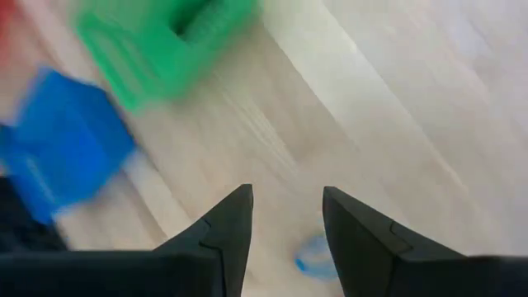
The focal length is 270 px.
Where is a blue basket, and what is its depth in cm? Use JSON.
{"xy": [68, 144], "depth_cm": 35.0}
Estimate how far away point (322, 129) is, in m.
0.22
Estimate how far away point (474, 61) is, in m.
0.18
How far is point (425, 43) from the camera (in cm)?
18.6
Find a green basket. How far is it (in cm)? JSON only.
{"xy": [154, 40], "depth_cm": 27.2}
